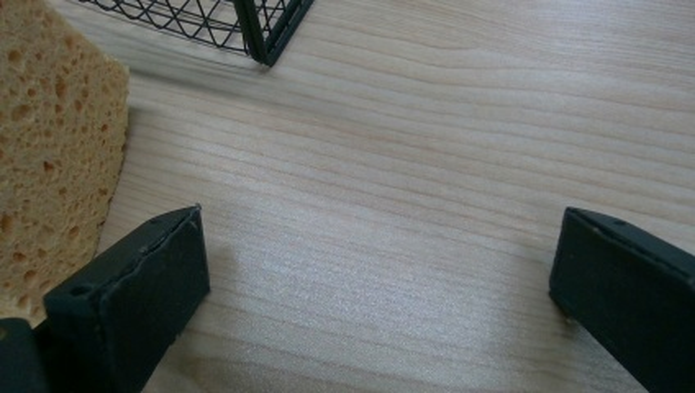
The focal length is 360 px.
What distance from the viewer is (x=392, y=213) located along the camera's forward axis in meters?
0.11

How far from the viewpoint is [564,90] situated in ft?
0.42

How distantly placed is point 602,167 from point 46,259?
159 mm

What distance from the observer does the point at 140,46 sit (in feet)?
0.46

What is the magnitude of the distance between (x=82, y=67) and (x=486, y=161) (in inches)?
4.76

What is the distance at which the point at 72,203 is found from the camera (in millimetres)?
94

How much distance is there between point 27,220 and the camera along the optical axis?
80mm

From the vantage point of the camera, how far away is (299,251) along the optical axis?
0.338 feet

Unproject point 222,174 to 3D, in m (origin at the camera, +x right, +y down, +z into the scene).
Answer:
(-0.040, -0.007, 0.114)

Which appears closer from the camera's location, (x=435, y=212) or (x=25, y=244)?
(x=25, y=244)

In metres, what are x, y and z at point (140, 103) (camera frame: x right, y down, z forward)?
(-0.074, -0.033, 0.126)

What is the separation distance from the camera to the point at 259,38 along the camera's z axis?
0.12 m

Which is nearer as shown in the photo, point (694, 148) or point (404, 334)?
point (404, 334)

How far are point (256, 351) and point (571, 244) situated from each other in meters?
0.08

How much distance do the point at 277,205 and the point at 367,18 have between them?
3.46 inches

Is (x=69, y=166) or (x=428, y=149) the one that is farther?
(x=428, y=149)

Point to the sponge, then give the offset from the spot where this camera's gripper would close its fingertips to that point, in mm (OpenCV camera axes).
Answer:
(49, 164), offset (-81, -14, -26)

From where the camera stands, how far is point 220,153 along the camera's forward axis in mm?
117
